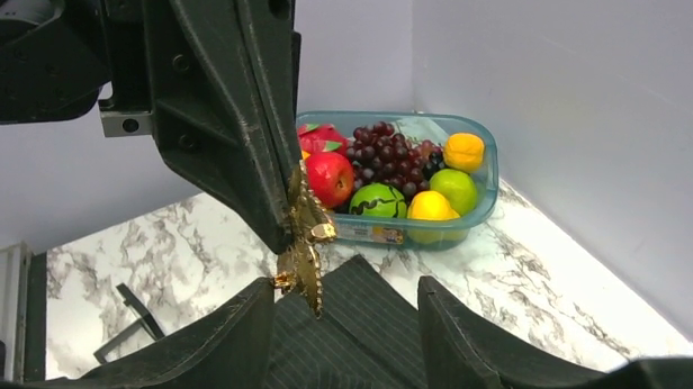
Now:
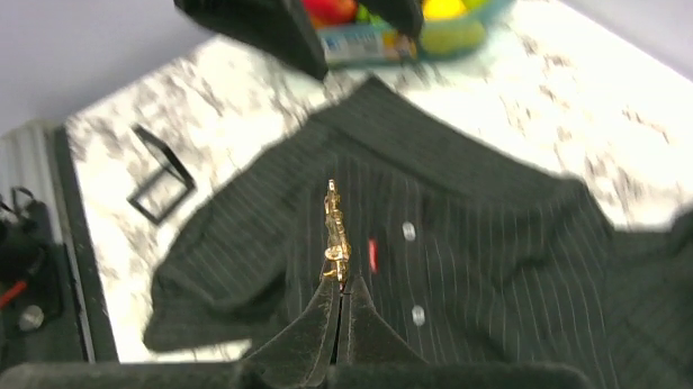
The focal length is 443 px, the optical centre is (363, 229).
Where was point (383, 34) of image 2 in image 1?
[374, 226]
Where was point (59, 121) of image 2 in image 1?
[41, 250]
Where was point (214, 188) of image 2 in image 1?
hidden
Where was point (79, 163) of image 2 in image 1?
[52, 301]
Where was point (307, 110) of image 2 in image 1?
hidden
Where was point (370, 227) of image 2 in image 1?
out of view
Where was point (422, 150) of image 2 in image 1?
[400, 343]
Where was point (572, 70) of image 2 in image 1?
[545, 279]
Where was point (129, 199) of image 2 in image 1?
[96, 353]
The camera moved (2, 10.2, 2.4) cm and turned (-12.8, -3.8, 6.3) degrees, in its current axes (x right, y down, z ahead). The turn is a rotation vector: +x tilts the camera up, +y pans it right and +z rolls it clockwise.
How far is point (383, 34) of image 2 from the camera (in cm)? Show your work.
Match in image 1: (374, 226)
Lens distortion: small
Without the rotation = (374, 226) rotated by (12.8, 3.8, -6.3) degrees = (398, 122)
Parallax in y = 122 - 34 = 88 px
Pixels from centre = 122 - 229 = -107 px
Depth = (focal length × move down - pixels from centre × move ahead) / parallax = (443 × 10.2 - (-107) × 2.4) / 88 = (4518.6 - (-256.8)) / 88 = 4775.4 / 88 = 54.3 cm
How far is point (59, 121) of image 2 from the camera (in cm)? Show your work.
Match in image 1: (41, 250)
Lens distortion: small
Without the rotation = (41, 250) rotated by (12.8, 3.8, -6.3) degrees = (81, 184)
Parallax in y = 184 - 121 = 63 px
Pixels from centre = 184 - 229 = -45 px
Depth = (focal length × move down - pixels from centre × move ahead) / parallax = (443 × 10.2 - (-45) × 2.4) / 63 = (4518.6 - (-108)) / 63 = 4626.6 / 63 = 73.4 cm
